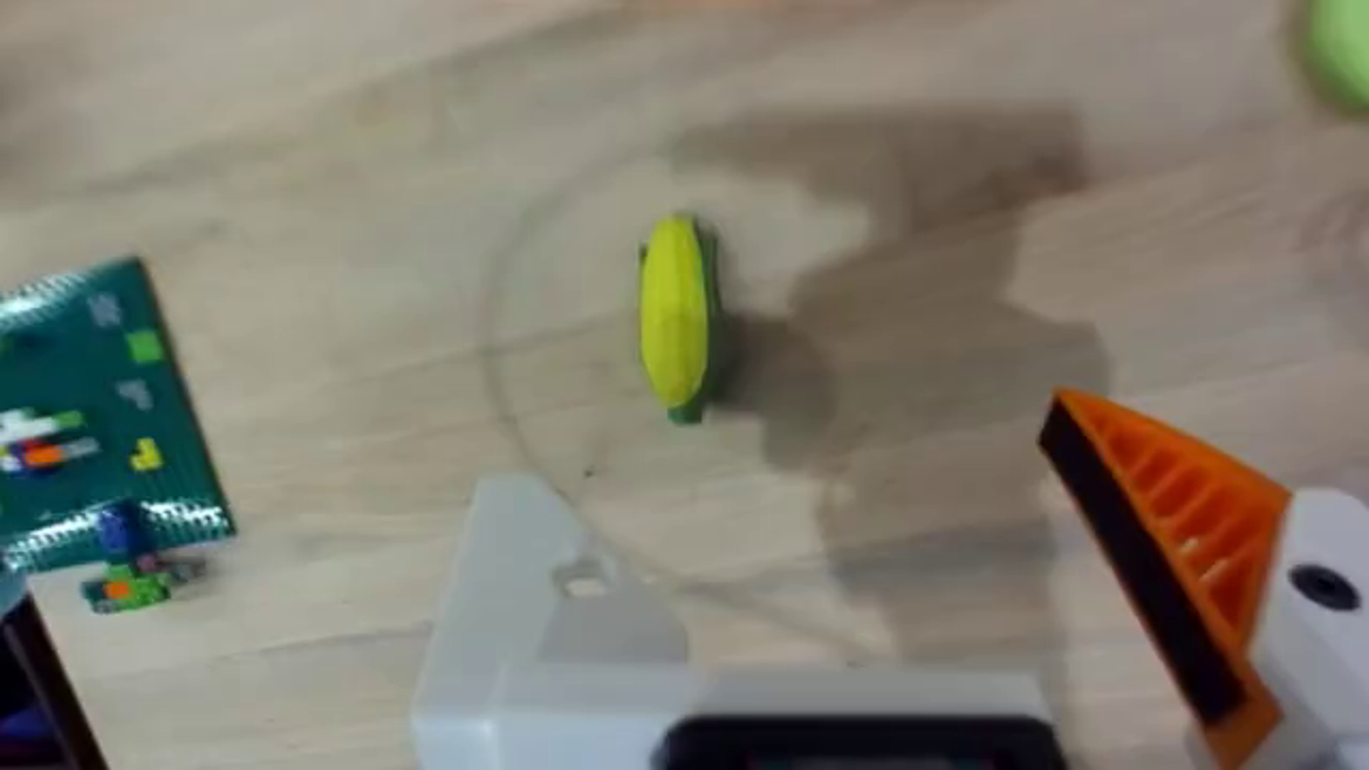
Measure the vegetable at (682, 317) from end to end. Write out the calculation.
Actual span ≈ 9.1 cm
Edge pixels: (682, 214), (682, 424)
Apparent span = 424 − 214 = 210 px
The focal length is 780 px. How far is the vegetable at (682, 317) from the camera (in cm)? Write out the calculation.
Distance = focal length × actual span ÷ apparent span = 780 × 9.1 ÷ 210 = 33.8 cm
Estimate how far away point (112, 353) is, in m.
0.432
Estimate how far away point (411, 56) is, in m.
0.375
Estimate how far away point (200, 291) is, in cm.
41.9
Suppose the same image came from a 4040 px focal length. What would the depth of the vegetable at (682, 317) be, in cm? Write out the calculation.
Distance = focal length × actual span ÷ apparent span = 4040 × 9.1 ÷ 210 = 175.1 cm
